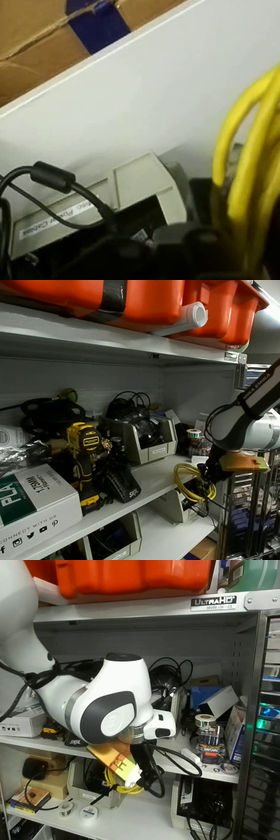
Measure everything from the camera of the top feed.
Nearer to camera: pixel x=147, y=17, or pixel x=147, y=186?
pixel x=147, y=186
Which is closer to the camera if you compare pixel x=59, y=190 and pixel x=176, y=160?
pixel x=59, y=190
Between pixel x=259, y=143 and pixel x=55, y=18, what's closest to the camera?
pixel x=259, y=143
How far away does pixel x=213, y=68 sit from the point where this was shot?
approx. 0.469 metres
